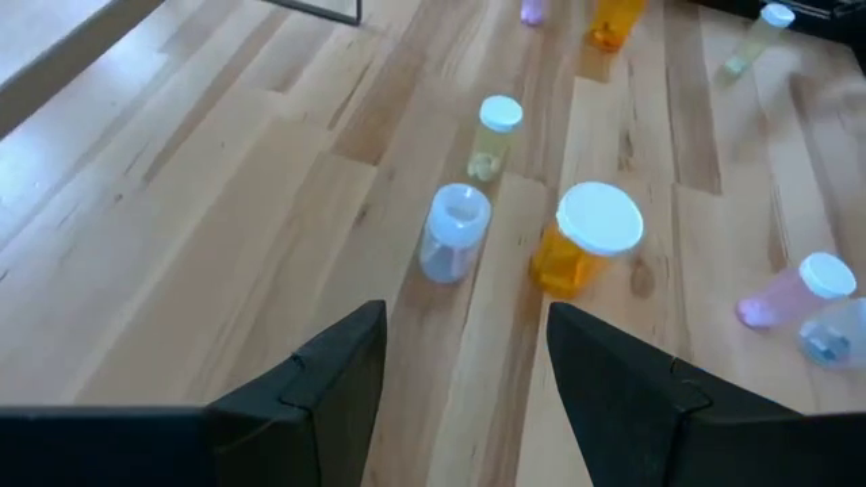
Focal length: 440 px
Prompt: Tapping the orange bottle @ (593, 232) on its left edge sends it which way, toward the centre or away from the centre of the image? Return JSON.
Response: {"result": "away from the centre"}

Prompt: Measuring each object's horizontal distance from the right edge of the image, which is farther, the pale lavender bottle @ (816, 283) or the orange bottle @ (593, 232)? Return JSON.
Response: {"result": "the orange bottle"}

